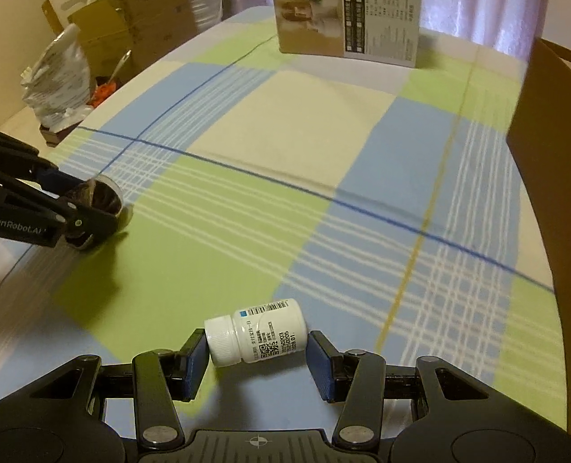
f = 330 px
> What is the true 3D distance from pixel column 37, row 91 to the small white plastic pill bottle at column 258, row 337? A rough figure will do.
114 centimetres
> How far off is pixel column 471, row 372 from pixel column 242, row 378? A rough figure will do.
13 centimetres
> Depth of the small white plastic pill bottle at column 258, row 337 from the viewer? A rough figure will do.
14 centimetres
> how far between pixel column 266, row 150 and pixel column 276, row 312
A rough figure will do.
18 centimetres
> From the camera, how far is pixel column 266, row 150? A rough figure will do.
29 centimetres
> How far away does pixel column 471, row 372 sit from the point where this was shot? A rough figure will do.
16 centimetres
